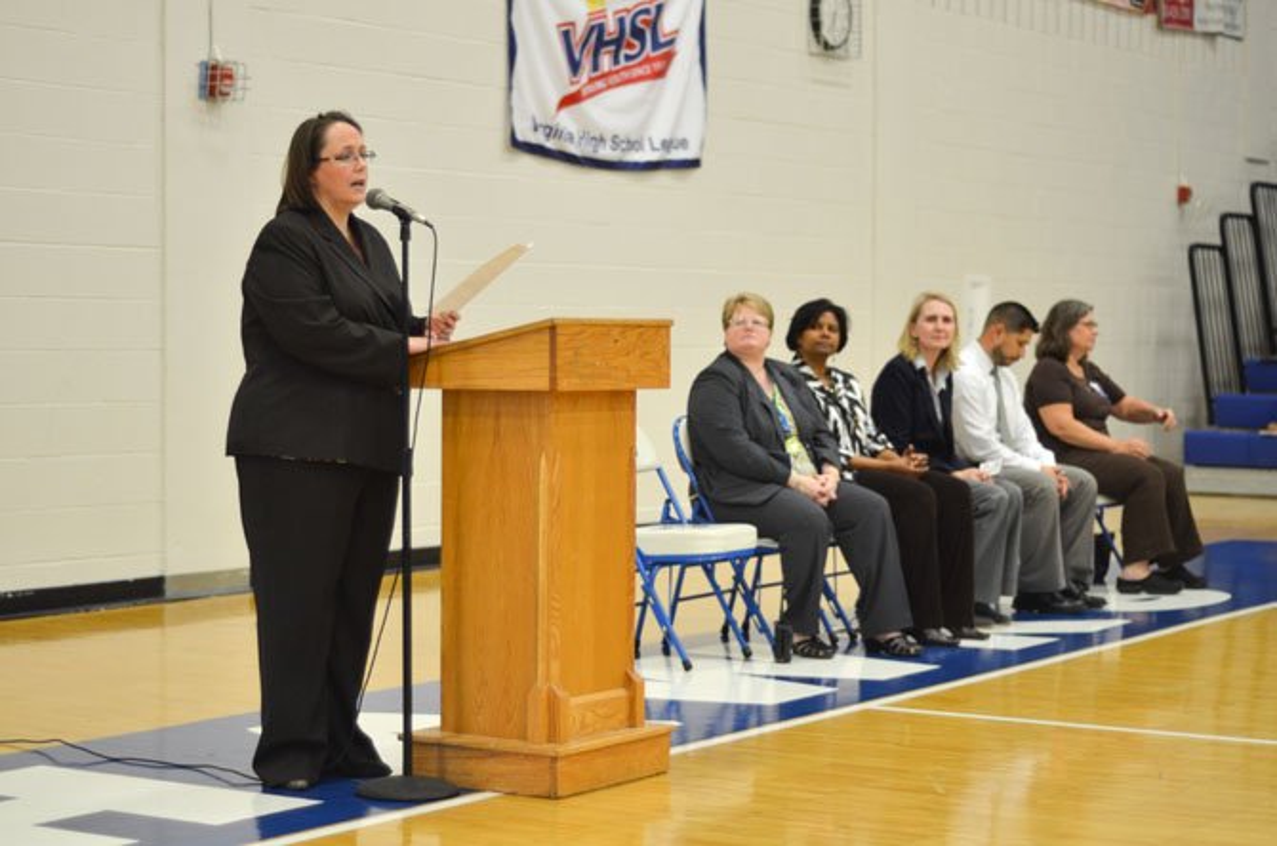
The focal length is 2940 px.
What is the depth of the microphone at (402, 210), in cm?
601.6
